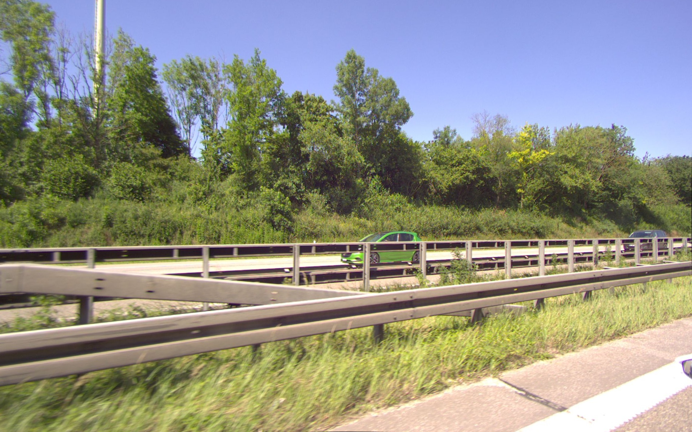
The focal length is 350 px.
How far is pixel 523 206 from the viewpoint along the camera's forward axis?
4440 cm

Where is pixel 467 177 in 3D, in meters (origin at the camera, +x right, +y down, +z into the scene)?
(13.82, -4.63, 41.25)

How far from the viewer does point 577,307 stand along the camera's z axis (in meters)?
5.01

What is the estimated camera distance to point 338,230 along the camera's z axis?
2980 cm

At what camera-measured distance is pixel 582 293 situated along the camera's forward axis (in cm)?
572

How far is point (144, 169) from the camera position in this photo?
92.7 ft

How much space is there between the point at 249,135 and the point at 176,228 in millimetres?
9411

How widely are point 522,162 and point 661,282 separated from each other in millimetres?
46445

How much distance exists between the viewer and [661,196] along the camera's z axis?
200ft

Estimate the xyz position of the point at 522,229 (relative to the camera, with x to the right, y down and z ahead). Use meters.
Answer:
(20.47, 1.26, 41.83)

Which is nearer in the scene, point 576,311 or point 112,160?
point 576,311

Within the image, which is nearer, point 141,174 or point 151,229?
point 151,229

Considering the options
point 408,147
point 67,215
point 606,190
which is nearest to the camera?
point 67,215

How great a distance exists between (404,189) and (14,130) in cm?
3396

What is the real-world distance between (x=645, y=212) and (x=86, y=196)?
86.9 meters

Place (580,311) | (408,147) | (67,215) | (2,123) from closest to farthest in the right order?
(580,311) → (67,215) → (2,123) → (408,147)

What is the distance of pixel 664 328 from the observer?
16.4ft

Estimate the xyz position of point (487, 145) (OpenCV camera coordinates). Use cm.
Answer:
(1776, -900, 4536)

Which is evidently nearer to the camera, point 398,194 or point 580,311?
point 580,311

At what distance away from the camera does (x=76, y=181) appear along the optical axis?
2384 centimetres

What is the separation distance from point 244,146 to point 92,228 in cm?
1376

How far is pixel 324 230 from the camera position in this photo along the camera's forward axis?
2934 cm

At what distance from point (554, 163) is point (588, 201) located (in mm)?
16161
